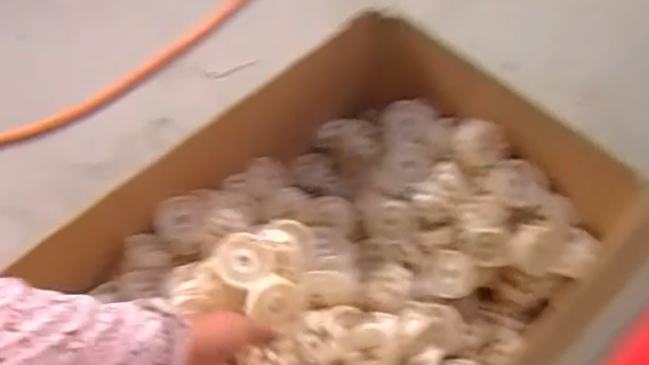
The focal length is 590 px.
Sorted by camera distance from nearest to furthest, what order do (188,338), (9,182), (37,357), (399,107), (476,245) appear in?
(37,357) < (188,338) < (476,245) < (399,107) < (9,182)

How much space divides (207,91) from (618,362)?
3.360 feet

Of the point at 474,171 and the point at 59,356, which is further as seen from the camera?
the point at 474,171

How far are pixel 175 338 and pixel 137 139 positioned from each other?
693 mm

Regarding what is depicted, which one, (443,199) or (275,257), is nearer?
(275,257)

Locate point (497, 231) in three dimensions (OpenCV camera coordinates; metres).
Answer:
(0.244, 0.069, 0.833)

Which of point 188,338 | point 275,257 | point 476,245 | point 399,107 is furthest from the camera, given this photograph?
point 399,107

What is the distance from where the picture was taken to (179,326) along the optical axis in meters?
0.52

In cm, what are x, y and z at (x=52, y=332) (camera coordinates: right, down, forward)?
(-19.6, 10.8, 42.6)

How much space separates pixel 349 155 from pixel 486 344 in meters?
0.38

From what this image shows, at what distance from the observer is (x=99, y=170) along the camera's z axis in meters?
1.11

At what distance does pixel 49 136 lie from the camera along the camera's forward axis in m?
1.09

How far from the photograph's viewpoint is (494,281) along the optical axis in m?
0.86

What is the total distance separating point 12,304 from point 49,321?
30 mm

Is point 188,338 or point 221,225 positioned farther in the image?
point 221,225

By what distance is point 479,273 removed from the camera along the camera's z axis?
0.85 meters

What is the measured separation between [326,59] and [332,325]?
1.115 feet

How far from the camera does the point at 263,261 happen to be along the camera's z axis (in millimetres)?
723

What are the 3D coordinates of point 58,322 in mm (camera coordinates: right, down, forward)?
(-196, 103, 434)

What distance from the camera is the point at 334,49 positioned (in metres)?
0.77

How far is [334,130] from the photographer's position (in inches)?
39.66

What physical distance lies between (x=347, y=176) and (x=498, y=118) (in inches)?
10.75

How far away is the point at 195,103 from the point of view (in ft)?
3.84
